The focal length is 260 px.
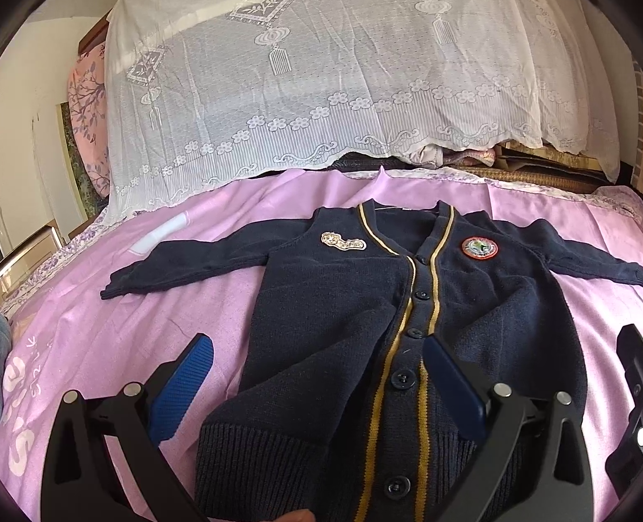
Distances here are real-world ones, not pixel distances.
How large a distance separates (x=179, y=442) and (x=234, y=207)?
461mm

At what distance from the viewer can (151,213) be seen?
63.3 centimetres

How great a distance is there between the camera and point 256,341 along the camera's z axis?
7.53 inches

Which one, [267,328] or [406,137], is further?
[406,137]

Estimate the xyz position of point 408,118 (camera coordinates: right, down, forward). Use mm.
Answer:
(221, -362, 548)

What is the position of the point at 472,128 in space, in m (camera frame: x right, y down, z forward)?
(0.378, -0.332, 0.492)

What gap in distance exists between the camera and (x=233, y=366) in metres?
0.180

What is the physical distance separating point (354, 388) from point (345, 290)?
103 millimetres

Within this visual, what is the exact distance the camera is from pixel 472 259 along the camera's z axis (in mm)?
270

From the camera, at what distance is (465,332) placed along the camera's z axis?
0.502 feet

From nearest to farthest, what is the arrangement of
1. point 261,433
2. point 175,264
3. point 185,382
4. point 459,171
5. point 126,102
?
point 185,382 → point 261,433 → point 175,264 → point 459,171 → point 126,102

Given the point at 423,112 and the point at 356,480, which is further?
the point at 423,112

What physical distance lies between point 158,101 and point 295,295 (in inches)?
32.30

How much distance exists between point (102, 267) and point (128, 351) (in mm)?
323

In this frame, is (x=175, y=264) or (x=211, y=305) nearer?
(x=211, y=305)

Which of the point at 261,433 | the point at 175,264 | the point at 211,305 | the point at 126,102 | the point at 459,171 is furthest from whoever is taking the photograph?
the point at 126,102

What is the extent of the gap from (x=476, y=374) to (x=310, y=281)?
18.3cm

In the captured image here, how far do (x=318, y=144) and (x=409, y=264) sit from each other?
0.503 meters

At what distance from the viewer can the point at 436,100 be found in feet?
1.623

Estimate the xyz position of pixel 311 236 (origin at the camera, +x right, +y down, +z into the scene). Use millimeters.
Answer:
(-13, -32, 331)

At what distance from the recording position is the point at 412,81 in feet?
1.616

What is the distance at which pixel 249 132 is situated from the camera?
625 mm

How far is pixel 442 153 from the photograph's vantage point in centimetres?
57.5
